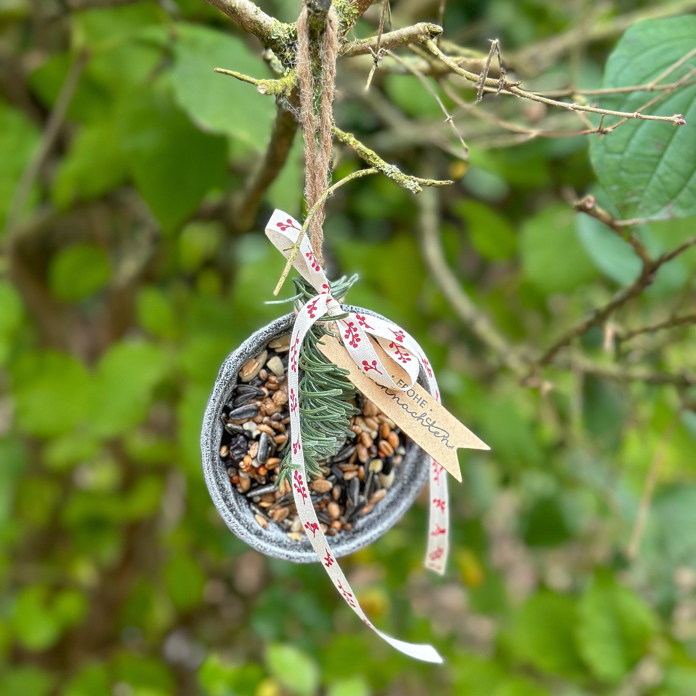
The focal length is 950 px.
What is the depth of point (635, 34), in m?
0.41
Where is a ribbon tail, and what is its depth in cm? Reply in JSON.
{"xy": [304, 490], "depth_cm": 33.8}
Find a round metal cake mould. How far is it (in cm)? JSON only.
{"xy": [240, 503], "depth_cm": 36.5}
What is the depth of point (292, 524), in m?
0.38
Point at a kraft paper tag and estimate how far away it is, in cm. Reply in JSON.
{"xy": [408, 408], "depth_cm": 34.9}
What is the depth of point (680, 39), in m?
0.41
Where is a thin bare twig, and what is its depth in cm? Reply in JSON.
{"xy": [543, 99], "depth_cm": 32.2}
